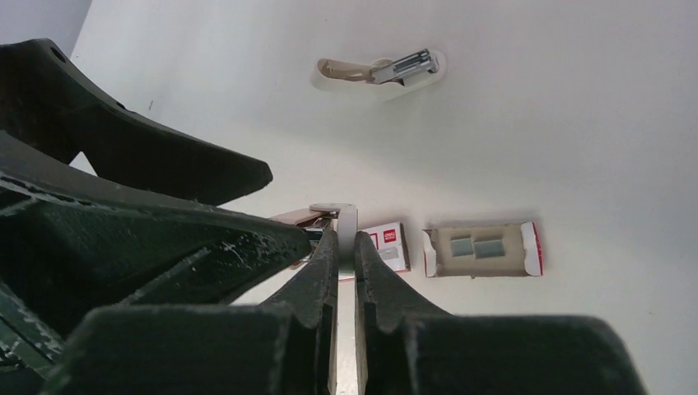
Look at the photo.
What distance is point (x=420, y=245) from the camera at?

0.280 m

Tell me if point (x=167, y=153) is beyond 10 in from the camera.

no

